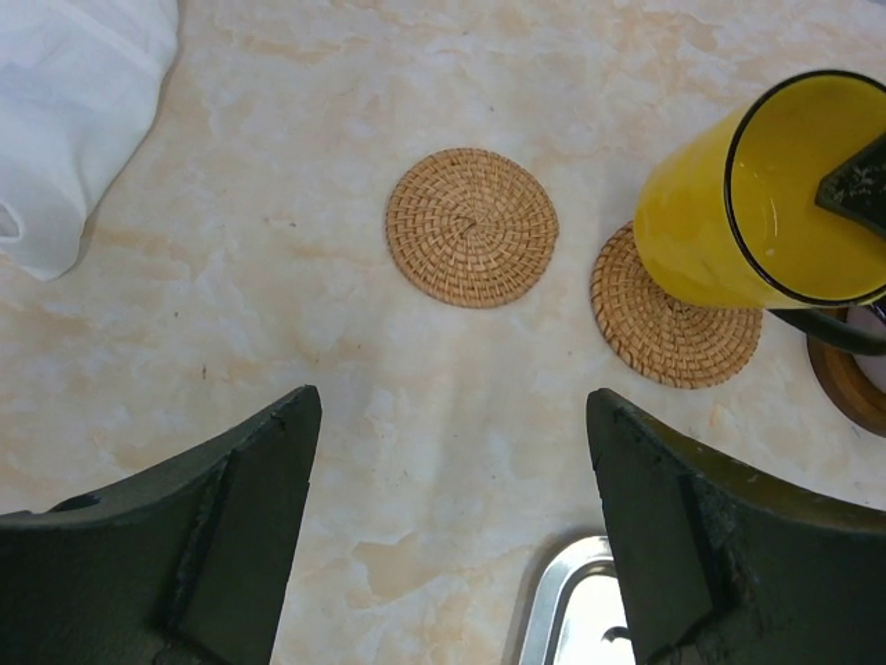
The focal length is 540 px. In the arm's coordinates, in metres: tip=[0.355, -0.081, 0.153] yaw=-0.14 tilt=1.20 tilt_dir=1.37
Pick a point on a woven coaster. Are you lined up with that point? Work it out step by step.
Woven coaster: at (472, 227)
Spot straight below the gripper: (414, 454)
Offset right in the picture ≈ 0.029 m
Offset up in the picture ≈ 0.125 m
Picture right, in the arm's axes = (cos(yaw), sin(yaw)) = (cos(-0.14), sin(-0.14)) = (0.990, -0.140)
Picture up, in the arm's axes = (-sin(yaw), cos(yaw)) = (0.140, 0.990)
Move = offset right * picture right + offset up * picture up = 0.029 * (0.990, -0.140) + 0.125 * (0.140, 0.990) = (0.046, 0.120) m
Target = tip + move = (0.355, -0.081) + (0.046, 0.120) = (0.401, 0.039) m
Distance to move = sqrt(0.046^2 + 0.120^2) = 0.129 m
Lined up (within 0.02 m)? 0.129 >= 0.02, so no
